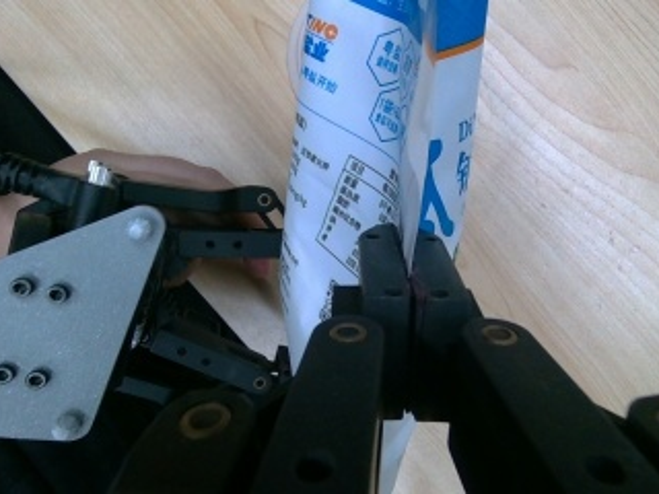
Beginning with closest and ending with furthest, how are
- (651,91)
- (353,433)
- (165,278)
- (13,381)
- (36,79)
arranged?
(353,433) < (13,381) < (165,278) < (651,91) < (36,79)

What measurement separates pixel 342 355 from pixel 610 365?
0.884 ft

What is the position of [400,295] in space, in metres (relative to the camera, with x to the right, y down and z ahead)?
(0.013, 0.009, 0.082)

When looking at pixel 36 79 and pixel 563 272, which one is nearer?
pixel 563 272

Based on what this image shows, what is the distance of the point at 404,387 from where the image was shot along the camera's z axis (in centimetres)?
8.4

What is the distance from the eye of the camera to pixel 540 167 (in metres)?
0.268

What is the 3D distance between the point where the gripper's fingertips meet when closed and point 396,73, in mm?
57

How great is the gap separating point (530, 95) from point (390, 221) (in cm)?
18.4

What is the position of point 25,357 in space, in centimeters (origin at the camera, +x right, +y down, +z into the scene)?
(-7.8, 2.8, 11.9)

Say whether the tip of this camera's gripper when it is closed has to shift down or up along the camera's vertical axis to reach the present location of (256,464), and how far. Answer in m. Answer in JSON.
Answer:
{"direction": "down", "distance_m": 0.022}

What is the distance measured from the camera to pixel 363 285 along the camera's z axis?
0.281 feet

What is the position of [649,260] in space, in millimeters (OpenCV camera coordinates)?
(198, 8, 263)

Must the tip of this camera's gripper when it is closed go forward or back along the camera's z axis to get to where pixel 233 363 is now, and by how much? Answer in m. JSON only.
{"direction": "forward", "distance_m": 0.068}

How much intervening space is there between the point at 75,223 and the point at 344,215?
90 mm

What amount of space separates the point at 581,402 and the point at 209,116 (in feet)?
0.898

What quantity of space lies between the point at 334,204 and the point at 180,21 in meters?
0.213

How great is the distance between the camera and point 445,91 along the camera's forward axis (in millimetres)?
105

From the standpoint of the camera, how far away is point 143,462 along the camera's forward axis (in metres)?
0.051

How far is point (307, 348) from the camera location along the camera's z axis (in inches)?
2.74

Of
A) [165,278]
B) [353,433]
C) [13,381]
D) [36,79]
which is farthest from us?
[36,79]

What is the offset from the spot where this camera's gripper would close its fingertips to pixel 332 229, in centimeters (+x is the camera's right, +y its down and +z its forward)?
(-1.5, -1.2, 3.6)

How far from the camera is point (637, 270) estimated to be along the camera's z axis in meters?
0.264

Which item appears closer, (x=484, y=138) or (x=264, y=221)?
(x=264, y=221)

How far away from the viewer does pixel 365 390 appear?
60mm

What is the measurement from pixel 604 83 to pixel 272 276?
0.780 ft

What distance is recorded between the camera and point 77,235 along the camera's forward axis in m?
0.124

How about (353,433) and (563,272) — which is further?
(563,272)
